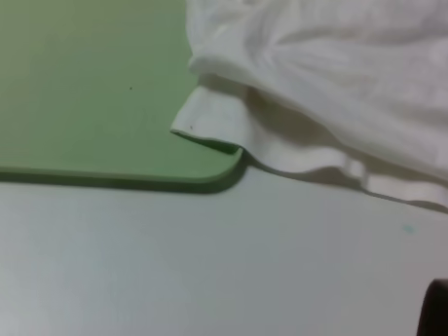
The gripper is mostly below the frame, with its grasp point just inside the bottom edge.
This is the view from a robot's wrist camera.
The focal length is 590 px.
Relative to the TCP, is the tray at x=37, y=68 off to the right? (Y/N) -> N
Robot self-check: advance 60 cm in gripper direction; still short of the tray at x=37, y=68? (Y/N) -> N
